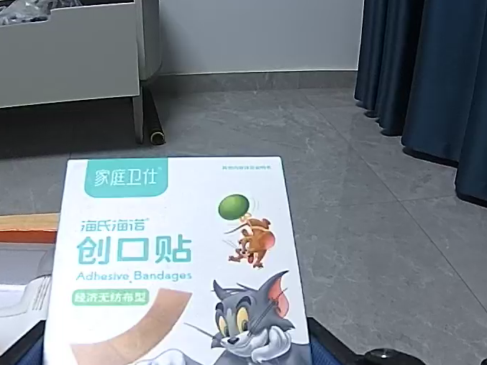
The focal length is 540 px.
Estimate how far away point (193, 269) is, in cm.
13.2
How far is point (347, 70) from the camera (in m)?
1.793
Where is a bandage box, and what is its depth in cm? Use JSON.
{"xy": [174, 317], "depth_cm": 12.4}
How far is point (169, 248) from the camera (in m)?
0.136
